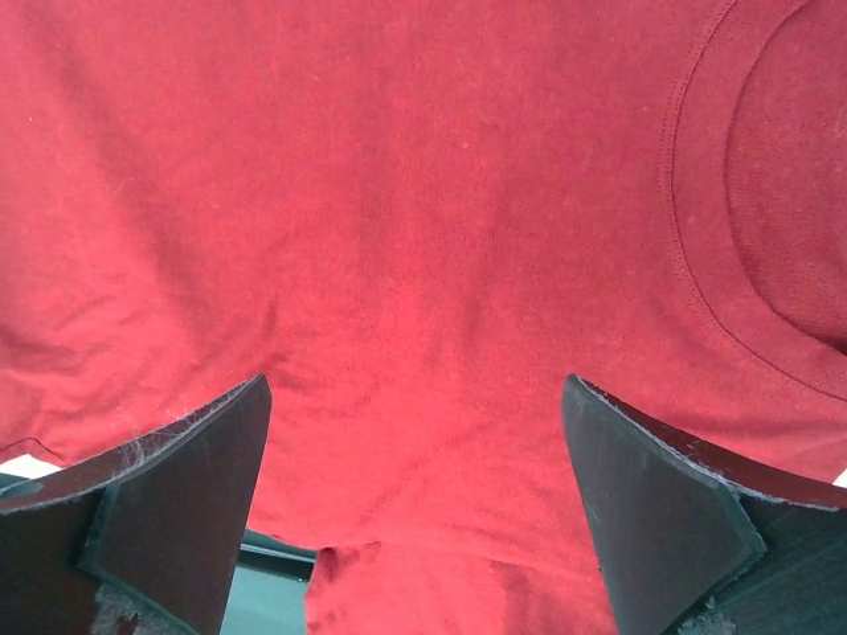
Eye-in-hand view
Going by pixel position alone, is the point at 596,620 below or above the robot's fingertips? The point at 596,620 appears below the robot's fingertips in the frame.
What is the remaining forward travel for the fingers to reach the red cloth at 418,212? Around 13cm forward.
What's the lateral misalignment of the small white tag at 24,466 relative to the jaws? Looks like 32cm left.
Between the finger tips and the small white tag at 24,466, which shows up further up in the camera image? The finger tips are further up in the camera image.
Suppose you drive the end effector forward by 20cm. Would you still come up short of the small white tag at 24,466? No.
